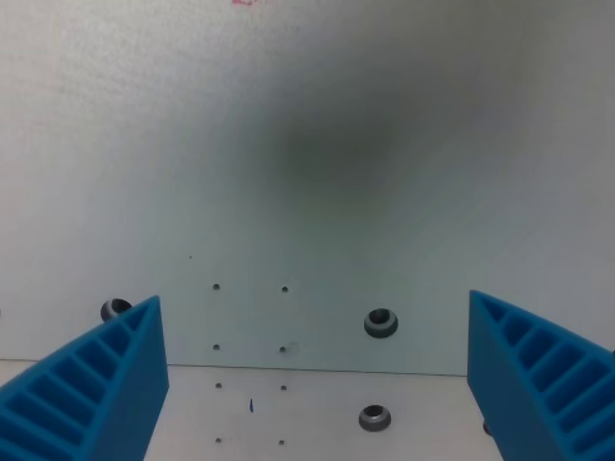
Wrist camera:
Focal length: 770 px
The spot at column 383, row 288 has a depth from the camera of 0.386 meters.
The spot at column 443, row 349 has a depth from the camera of 0.396 meters.
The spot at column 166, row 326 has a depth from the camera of 0.393 meters.
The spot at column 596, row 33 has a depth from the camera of 0.347 meters.
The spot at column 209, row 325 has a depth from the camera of 0.392 meters.
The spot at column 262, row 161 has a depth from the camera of 0.365 meters.
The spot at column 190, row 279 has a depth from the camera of 0.385 meters.
